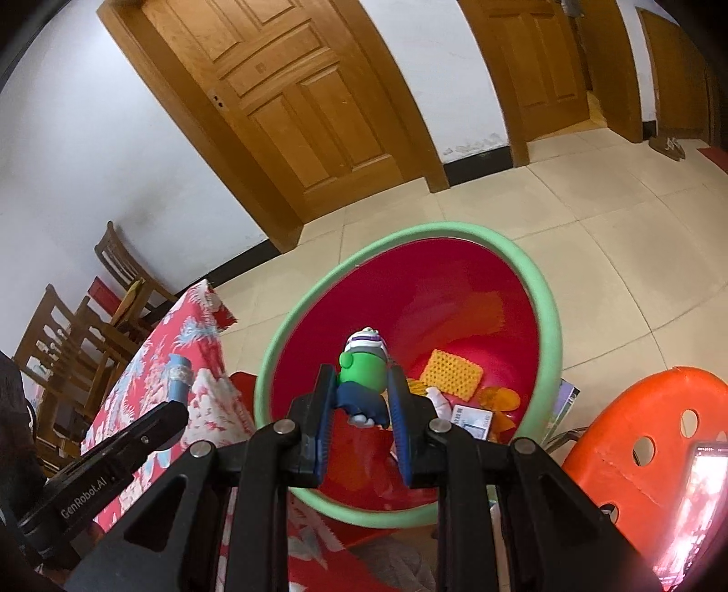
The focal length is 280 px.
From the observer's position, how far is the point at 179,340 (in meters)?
0.338

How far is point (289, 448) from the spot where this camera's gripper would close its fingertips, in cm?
6.3

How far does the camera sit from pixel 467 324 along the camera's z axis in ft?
1.093

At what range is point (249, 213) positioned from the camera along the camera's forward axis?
1342 millimetres

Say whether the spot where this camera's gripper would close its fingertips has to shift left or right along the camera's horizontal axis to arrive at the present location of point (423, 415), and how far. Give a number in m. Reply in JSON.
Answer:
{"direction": "right", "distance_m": 0.019}

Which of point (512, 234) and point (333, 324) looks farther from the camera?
point (512, 234)

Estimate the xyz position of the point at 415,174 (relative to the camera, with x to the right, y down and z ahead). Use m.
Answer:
(0.290, -0.679, 1.370)

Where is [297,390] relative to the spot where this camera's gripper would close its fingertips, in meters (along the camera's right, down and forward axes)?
(-0.066, 0.053, 0.138)

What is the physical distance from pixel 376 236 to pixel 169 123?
3.932 ft

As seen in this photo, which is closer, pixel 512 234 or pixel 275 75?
pixel 512 234

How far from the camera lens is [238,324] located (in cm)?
134.9

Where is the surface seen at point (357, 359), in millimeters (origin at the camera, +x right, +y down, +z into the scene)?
(-2, 25, 118)

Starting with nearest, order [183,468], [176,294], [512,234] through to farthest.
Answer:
[183,468]
[512,234]
[176,294]

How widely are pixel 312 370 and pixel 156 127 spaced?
58.93 inches

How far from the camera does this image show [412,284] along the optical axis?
0.293 m

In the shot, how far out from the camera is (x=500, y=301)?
0.237 m

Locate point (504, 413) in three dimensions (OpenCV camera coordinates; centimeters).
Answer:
(19.2, 15.0, 31.8)

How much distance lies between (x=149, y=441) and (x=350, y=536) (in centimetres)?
18.6

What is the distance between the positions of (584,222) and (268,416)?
1100mm

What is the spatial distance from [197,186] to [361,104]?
3.087 feet

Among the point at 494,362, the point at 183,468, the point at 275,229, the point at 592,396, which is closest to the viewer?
the point at 183,468

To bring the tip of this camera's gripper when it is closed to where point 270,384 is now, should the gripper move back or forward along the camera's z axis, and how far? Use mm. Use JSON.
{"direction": "forward", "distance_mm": 109}

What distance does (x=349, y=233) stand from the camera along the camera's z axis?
1.354 metres

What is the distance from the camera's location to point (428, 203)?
1.205 m

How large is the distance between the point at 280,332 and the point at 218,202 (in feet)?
4.482

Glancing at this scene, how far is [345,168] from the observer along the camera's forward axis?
1372 millimetres
